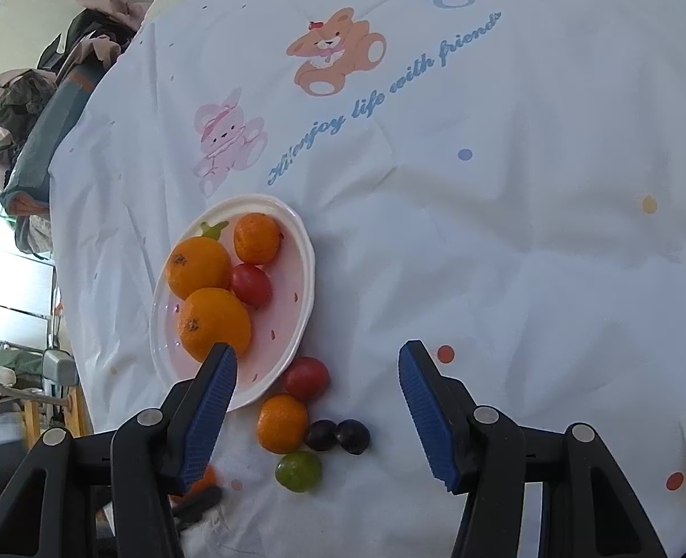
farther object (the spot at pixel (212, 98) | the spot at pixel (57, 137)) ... The spot at pixel (57, 137).
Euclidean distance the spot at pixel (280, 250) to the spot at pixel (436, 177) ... 5.5 in.
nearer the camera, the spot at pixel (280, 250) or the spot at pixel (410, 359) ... The spot at pixel (410, 359).
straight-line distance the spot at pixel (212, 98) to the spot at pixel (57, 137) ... 16.6 in.
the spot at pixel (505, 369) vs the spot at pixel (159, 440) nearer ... The spot at pixel (159, 440).
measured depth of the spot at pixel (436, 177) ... 8.9 in.
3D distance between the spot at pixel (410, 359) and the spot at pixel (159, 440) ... 3.1 in.
